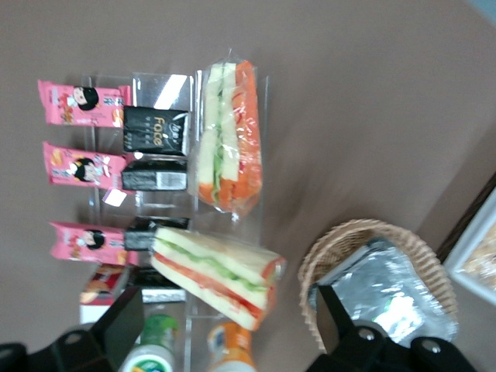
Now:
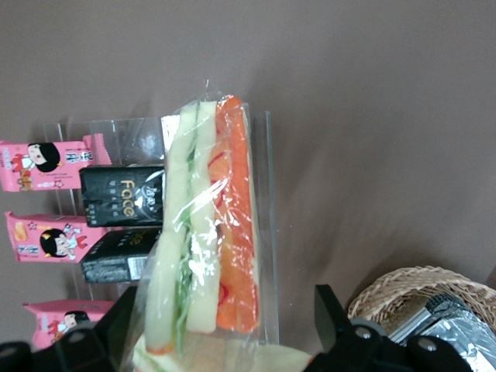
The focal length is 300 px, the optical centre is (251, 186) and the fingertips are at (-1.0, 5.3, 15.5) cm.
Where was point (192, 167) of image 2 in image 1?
[221, 99]
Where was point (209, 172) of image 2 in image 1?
[232, 102]
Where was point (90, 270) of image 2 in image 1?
[127, 179]
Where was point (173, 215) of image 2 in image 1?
[211, 124]
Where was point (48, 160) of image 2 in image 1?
[88, 102]
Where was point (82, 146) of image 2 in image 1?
[118, 93]
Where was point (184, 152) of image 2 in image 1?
[216, 90]
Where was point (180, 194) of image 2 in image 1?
[214, 113]
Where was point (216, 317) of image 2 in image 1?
[238, 175]
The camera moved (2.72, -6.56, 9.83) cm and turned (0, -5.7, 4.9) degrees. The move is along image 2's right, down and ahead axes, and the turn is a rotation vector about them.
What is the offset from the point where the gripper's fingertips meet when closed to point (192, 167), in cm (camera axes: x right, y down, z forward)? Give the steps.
In image 1: (221, 99)
Lens distortion: small
Corrected for the turn = (221, 99) rotated by (0, 5.7, -4.9) degrees = (244, 101)
Parallax in y = 101 - 167 = -66 px
Pixels from centre = 101 - 186 = -85 px
Depth = (focal length × move down - pixels from centre × move ahead) / parallax = (300 × (-6.56) - (-85) × 9.83) / (-66) = (-1968 - (-835.55)) / (-66) = -1132.45 / (-66) = 17.2 cm
Right of the camera = (x - centre x) × depth / focal length = (192 - 251) × 17.2 / 300 = -3.4 cm
Down from the camera = (y - centre y) × depth / focal length = (167 - 186) × 17.2 / 300 = -1.1 cm
From the fingertips = (right, down, depth) - fingertips = (-3.4, -1.1, 17.2) - (-1.0, 5.3, 15.5) = (-2.4, -6.4, 1.7) cm
Would closing now pinch that exact spot? no
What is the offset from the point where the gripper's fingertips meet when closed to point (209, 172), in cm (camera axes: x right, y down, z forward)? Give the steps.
In image 1: (232, 102)
Lens distortion: small
Corrected for the turn = (232, 102) rotated by (0, 5.7, -4.9) degrees = (255, 103)
Parallax in y = 103 - 172 = -69 px
Pixels from centre = 103 - 186 = -83 px
Depth = (focal length × move down - pixels from centre × move ahead) / parallax = (300 × (-6.56) - (-83) × 9.83) / (-69) = (-1968 - (-815.89)) / (-69) = -1152.11 / (-69) = 16.7 cm
Right of the camera = (x - centre x) × depth / focal length = (209 - 251) × 16.7 / 300 = -2.3 cm
Down from the camera = (y - centre y) × depth / focal length = (172 - 186) × 16.7 / 300 = -0.8 cm
From the fingertips = (right, down, depth) - fingertips = (-2.3, -0.8, 16.7) - (-1.0, 5.3, 15.5) = (-1.3, -6.1, 1.2) cm
Would closing now pinch that exact spot? no
